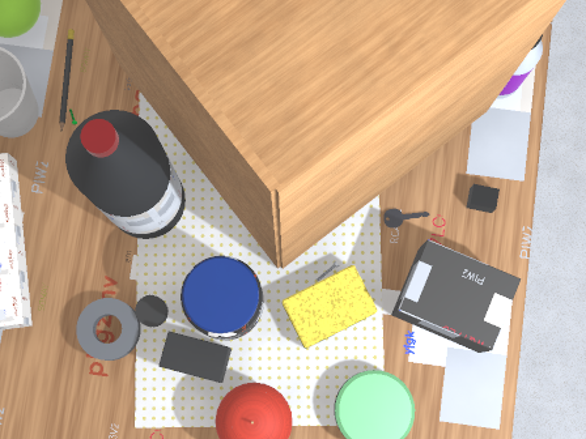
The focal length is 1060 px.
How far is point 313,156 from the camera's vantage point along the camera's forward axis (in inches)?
28.74

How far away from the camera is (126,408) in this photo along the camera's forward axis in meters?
1.17

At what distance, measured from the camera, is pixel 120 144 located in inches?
36.07

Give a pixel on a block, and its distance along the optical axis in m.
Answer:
(483, 199), 1.176 m

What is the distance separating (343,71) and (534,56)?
428 millimetres

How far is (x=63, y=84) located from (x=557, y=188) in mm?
1244

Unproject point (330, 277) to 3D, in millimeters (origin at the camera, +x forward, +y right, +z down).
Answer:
(1154, 40, 63)

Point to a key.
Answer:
[399, 217]

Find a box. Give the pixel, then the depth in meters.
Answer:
[455,297], 1.103 meters

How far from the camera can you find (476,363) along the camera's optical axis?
1.18m

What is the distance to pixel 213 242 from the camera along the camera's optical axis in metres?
1.19

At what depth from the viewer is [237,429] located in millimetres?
1089

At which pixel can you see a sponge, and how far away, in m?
(328, 306), 1.149 m

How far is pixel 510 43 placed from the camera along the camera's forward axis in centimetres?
86.7

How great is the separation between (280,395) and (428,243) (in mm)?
222

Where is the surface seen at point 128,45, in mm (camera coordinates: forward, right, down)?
(931, -145, -154)

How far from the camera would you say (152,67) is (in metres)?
0.88

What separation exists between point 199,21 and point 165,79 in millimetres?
109
